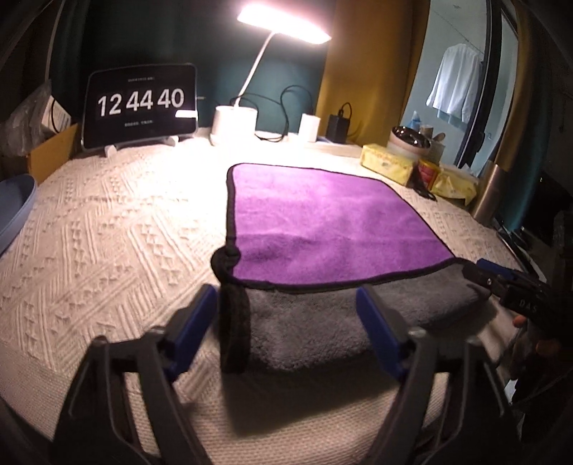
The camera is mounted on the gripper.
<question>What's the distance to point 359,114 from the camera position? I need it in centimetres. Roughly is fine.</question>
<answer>Roughly 50cm from the viewpoint.</answer>
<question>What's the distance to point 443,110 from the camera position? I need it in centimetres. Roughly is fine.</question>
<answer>Roughly 131cm from the viewpoint.</answer>
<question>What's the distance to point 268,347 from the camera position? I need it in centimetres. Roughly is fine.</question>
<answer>Roughly 10cm from the viewpoint.</answer>
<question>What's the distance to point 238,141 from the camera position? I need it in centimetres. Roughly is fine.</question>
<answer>Roughly 42cm from the viewpoint.</answer>
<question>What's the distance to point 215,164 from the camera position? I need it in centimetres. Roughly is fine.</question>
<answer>Roughly 32cm from the viewpoint.</answer>
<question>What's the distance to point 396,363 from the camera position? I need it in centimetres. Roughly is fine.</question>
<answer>Roughly 6cm from the viewpoint.</answer>
